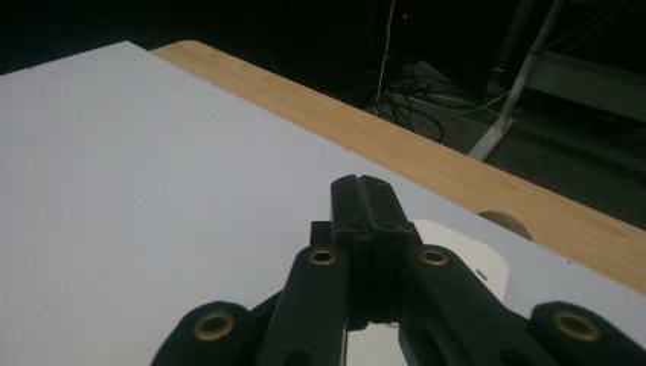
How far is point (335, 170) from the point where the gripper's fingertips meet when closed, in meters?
0.190

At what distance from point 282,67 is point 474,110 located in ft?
3.224

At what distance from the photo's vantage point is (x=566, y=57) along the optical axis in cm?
125.9

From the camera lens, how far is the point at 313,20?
1.337m

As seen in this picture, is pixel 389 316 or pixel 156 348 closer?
pixel 389 316

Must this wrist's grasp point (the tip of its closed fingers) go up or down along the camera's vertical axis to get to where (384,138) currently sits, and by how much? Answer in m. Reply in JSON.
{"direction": "up", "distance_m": 0.057}

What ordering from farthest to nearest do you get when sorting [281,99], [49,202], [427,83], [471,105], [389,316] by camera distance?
[427,83] → [471,105] → [281,99] → [49,202] → [389,316]

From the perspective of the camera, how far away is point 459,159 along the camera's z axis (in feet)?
1.159

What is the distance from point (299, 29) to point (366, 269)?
4.697 ft

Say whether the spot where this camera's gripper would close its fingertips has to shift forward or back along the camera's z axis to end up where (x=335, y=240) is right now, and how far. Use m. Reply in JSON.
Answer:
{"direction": "back", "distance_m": 0.037}

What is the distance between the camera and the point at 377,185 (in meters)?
0.095

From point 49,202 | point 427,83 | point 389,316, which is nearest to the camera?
point 389,316

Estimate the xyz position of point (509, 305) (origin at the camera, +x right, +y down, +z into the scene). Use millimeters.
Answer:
(122, 80, 214)

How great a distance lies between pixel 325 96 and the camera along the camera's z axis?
43.6 centimetres

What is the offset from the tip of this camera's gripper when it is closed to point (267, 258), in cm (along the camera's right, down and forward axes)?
(-4.7, 4.6, 11.8)

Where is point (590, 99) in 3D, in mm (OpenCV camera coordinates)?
(1048, -324, 1285)

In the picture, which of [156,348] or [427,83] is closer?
[156,348]

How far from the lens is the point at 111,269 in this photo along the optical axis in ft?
0.719

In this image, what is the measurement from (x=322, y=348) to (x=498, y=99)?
1.944m

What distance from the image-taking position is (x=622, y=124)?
152.0cm

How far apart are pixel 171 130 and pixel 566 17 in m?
1.596

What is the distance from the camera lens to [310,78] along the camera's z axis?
1.498 metres

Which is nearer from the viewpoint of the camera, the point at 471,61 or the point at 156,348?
the point at 156,348

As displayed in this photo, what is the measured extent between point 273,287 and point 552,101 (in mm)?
1956

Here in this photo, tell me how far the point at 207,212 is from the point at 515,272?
0.758 feet

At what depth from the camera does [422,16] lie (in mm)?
1695

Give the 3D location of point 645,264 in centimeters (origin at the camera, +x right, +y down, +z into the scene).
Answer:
(25.8, 6.6, 26.4)
